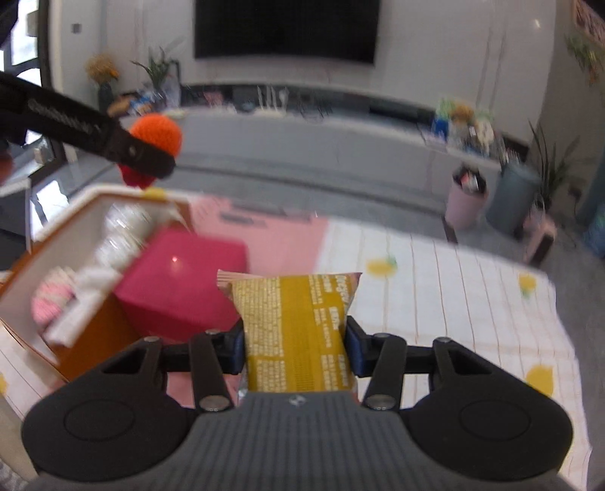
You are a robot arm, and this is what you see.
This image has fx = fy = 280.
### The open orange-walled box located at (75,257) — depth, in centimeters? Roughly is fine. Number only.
38

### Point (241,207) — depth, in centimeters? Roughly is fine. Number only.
56

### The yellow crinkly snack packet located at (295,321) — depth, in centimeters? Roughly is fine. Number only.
12

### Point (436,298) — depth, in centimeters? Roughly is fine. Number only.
41

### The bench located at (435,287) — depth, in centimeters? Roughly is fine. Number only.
43

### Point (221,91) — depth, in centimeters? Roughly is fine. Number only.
174

